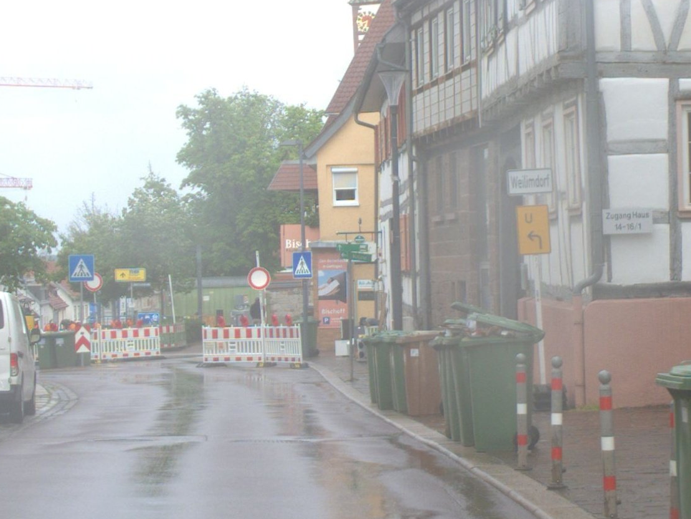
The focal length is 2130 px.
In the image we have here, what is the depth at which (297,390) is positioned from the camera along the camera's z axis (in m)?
55.0

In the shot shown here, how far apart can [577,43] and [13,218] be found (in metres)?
39.8

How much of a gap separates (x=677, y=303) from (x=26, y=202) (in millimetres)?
40722

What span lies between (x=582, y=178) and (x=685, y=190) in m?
2.06

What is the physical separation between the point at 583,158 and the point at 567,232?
1.28 metres

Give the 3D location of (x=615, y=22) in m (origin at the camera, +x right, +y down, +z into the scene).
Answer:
(3.28, -2.85, 26.09)

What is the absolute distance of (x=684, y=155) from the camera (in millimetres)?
26197

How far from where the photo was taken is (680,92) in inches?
1031

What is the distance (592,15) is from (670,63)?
1226mm

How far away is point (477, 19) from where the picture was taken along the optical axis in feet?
127

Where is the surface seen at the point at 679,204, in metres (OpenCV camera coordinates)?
(4.07, -0.66, 26.19)

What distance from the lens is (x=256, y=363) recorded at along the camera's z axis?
56116 mm

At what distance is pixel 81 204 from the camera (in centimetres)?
6110

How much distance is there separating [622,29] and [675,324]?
3.63 meters

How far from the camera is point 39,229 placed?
6415cm

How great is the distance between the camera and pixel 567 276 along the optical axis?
99.4ft

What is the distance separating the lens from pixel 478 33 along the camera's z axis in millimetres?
38623

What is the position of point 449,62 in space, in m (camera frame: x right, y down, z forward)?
(2.02, -3.80, 41.63)
